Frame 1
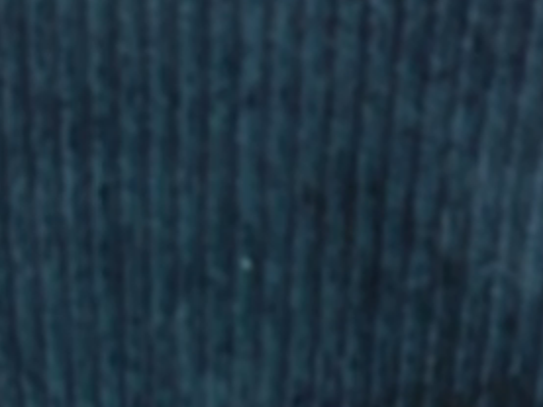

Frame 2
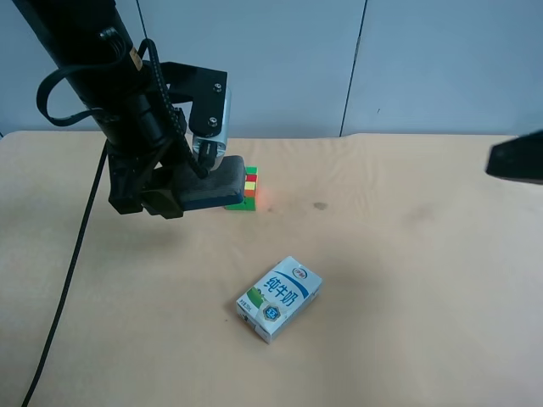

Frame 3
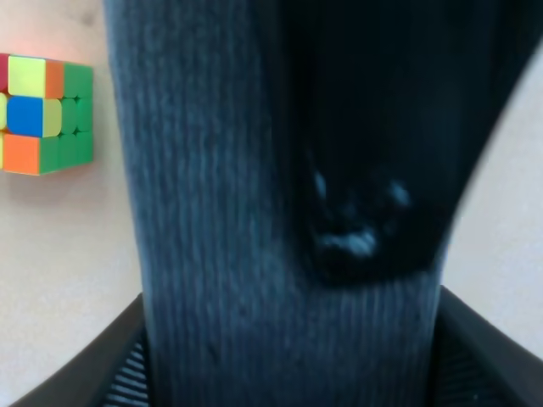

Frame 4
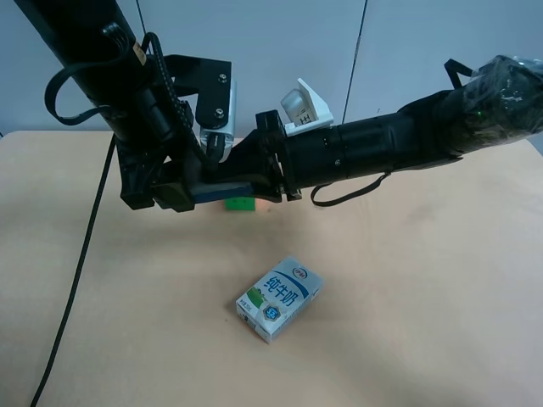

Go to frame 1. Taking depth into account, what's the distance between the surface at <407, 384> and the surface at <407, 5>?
3.0 centimetres

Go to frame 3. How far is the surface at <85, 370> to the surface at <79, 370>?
0.1 centimetres

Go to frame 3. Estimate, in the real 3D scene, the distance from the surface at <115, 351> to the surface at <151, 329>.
0.9 centimetres

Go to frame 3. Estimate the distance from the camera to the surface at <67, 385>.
8.0 centimetres

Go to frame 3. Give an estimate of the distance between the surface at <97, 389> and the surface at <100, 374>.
0.4 centimetres

